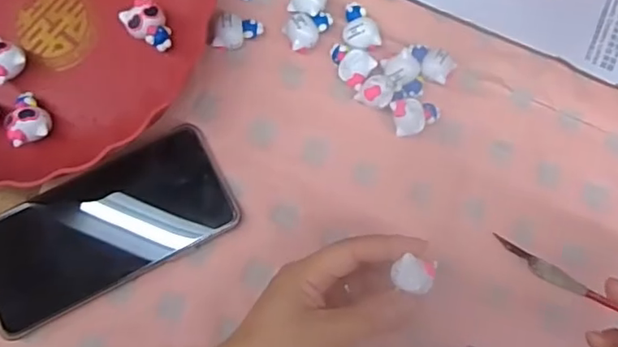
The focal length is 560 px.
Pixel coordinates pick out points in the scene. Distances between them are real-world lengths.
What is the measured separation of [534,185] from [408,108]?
105 millimetres

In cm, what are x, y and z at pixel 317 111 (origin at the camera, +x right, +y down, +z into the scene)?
(0.7, -4.4, 39.3)

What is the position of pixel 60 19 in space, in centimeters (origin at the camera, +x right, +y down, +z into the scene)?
(-17.0, -10.6, 39.8)

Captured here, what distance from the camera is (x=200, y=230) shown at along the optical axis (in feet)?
1.214

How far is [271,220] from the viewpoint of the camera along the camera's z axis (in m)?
0.377

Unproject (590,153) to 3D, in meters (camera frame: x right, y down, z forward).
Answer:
(0.201, -0.014, 0.383)

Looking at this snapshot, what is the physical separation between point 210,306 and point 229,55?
173 millimetres

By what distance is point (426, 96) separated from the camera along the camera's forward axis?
1.273 ft

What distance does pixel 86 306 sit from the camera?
1.191 ft

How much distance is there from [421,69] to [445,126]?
4.4cm

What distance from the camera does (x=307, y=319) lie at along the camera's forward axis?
11.73 inches

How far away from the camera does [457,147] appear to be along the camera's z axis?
38.3 centimetres

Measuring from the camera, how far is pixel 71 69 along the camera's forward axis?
0.391 meters

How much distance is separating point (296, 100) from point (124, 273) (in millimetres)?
163

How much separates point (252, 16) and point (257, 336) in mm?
223

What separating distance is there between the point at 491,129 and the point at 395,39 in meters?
0.094

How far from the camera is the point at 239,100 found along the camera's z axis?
0.397 metres

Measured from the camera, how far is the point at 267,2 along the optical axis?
40.2 cm
